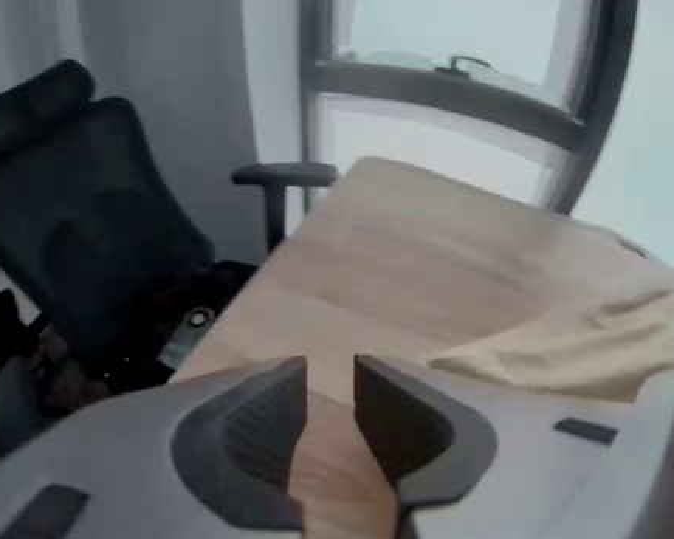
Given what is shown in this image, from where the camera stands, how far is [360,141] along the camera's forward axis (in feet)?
2.536

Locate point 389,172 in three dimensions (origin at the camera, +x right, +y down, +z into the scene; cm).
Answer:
(10.7, -19.3, 43.5)

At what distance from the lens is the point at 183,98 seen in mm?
493

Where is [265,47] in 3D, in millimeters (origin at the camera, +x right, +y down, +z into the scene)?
(-175, -548, 411)

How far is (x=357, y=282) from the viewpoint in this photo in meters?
0.242

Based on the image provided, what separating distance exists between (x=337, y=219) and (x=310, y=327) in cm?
16.6

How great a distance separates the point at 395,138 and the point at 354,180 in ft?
1.534

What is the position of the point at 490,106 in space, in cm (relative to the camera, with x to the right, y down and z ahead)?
(46.4, -47.2, 52.1)

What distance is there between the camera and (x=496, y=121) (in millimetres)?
545

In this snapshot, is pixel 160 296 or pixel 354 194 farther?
pixel 160 296

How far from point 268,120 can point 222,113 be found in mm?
130

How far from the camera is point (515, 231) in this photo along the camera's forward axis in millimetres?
330

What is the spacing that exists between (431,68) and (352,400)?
851mm

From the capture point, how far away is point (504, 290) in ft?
0.801

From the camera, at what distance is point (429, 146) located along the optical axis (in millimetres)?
698

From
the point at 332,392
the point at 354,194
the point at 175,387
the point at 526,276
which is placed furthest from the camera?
the point at 354,194

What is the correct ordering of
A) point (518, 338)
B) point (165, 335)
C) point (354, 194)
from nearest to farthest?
1. point (518, 338)
2. point (354, 194)
3. point (165, 335)

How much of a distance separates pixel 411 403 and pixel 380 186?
37.5 centimetres

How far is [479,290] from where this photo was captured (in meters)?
0.243

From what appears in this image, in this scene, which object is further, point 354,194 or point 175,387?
point 354,194

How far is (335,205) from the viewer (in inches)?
13.42

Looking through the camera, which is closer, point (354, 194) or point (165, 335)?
point (354, 194)

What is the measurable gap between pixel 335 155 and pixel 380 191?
22.27 inches
